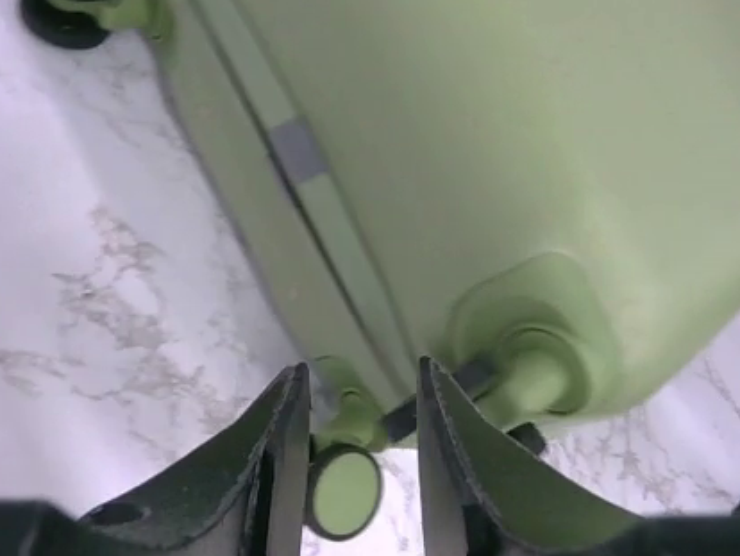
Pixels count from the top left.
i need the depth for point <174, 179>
448 millimetres
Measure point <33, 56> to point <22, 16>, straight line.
23 millimetres
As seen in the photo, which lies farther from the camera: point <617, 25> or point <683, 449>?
Point <683, 449>
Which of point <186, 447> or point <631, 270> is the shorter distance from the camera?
Point <631, 270>
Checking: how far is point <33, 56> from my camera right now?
422 millimetres
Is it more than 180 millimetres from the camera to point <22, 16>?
Yes
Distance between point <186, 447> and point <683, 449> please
471 millimetres
